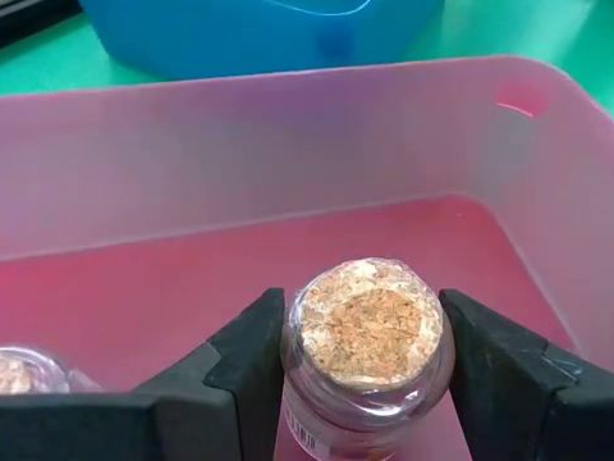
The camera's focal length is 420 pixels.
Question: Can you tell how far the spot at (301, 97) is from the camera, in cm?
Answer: 15.2 cm

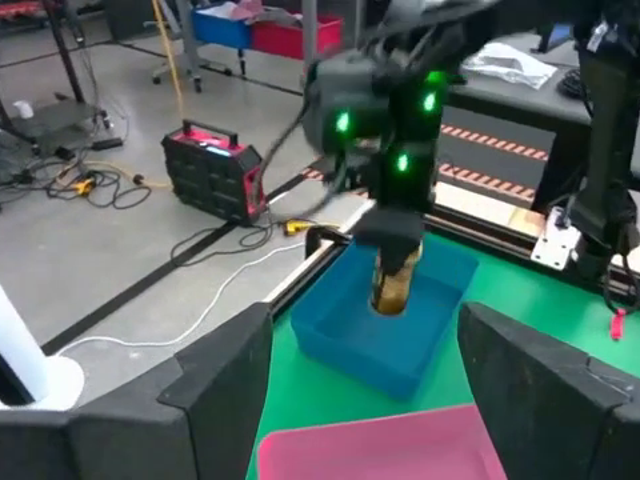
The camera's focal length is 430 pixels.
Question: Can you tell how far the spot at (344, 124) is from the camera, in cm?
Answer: 36.4 cm

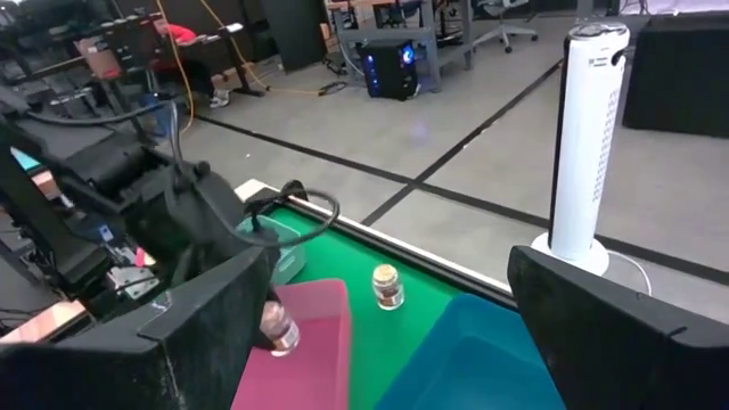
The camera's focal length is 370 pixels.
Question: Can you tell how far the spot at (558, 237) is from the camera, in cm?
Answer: 149.6 cm

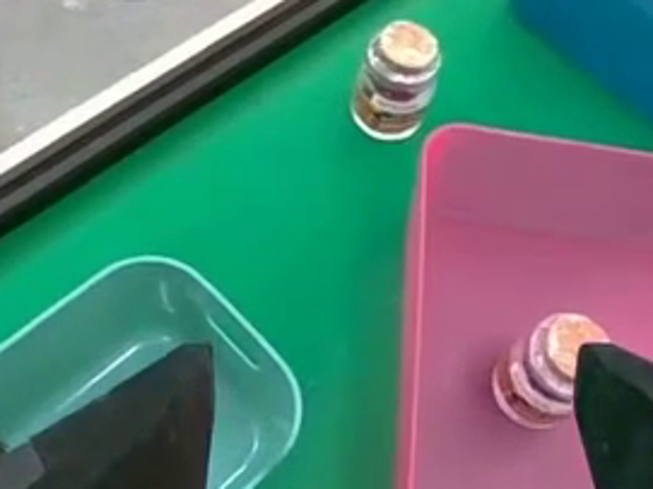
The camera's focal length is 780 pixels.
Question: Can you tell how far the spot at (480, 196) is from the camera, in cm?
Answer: 39.9 cm

